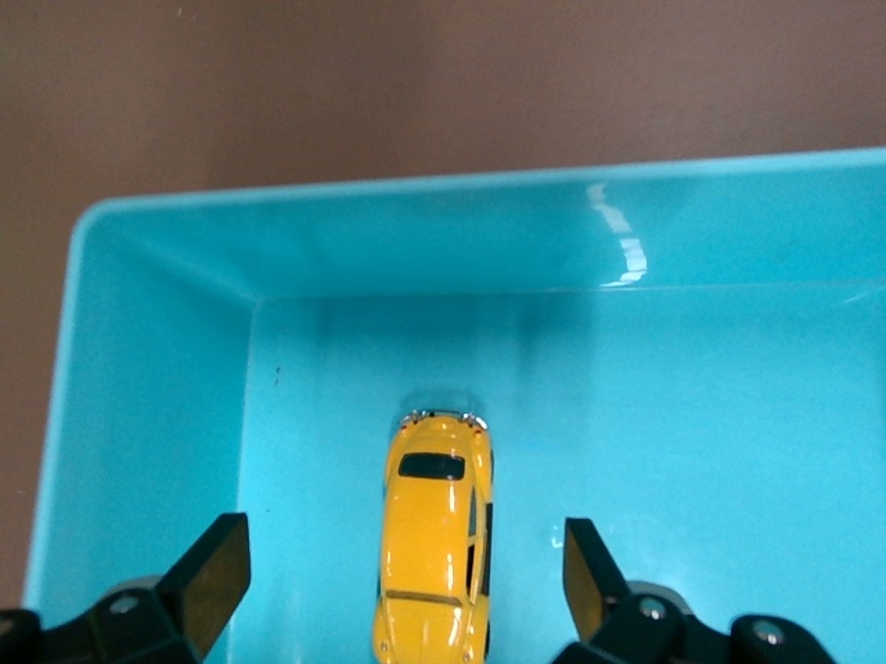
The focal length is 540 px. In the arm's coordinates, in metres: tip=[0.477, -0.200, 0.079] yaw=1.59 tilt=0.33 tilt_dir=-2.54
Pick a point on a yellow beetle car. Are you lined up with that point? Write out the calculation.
Yellow beetle car: at (432, 612)
Going straight down, the gripper lands at: (440, 505)
Gap right in the image ≈ -0.004 m
Gap up in the image ≈ -0.040 m
Image right, in the arm's axes = (cos(yaw), sin(yaw)) = (cos(1.59), sin(1.59)) = (-0.019, 1.000)
Image up, in the arm's axes = (-sin(yaw), cos(yaw)) = (-1.000, -0.019)
Move = gap right · image right + gap up · image up = -0.004 · (-0.019, 1.000) + (-0.040) · (-1.000, -0.019) = (0.040, -0.003) m
Target = tip + move = (0.477, -0.200) + (0.040, -0.003) = (0.517, -0.203) m
Length of the move = √(0.040² + (-0.003)²) = 0.040 m
Lined up (within 0.02 m)? 0.040 ≥ 0.02, so no
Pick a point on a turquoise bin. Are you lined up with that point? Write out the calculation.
Turquoise bin: at (659, 331)
Going straight down, the gripper lands at: (440, 505)
Gap right in the image ≈ 0.094 m
Gap up in the image ≈ 0.070 m
Image right, in the arm's axes = (cos(yaw), sin(yaw)) = (cos(1.59), sin(1.59)) = (-0.019, 1.000)
Image up, in the arm's axes = (-sin(yaw), cos(yaw)) = (-1.000, -0.019)
Move = gap right · image right + gap up · image up = 0.094 · (-0.019, 1.000) + 0.070 · (-1.000, -0.019) = (-0.072, 0.093) m
Target = tip + move = (0.477, -0.200) + (-0.072, 0.093) = (0.405, -0.107) m
Length of the move = √((-0.072)² + 0.093²) = 0.118 m
Lined up (within 0.02 m)? 0.118 ≥ 0.02, so no
